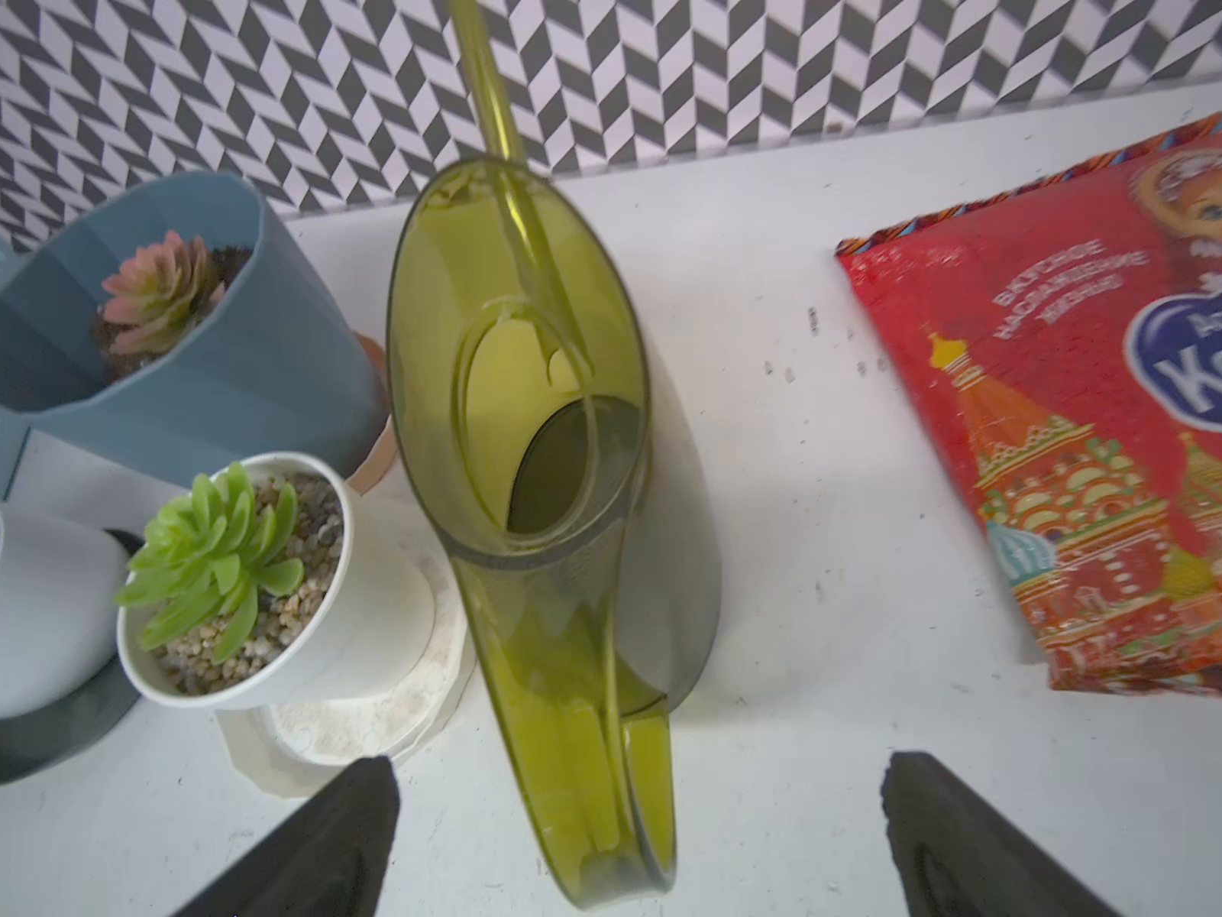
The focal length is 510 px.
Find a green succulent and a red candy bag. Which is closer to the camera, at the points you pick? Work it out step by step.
Green succulent: pixel (207, 565), depth ≈ 17.6 cm
Red candy bag: pixel (1087, 310), depth ≈ 23.2 cm
Depths: 17.6 < 23.2
Closer to the camera: green succulent
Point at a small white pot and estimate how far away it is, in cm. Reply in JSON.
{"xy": [360, 644], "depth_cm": 19.5}
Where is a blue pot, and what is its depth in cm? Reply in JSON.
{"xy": [268, 380], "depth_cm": 22.9}
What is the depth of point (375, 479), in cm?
30.7
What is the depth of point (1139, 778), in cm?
19.6
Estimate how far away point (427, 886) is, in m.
0.220
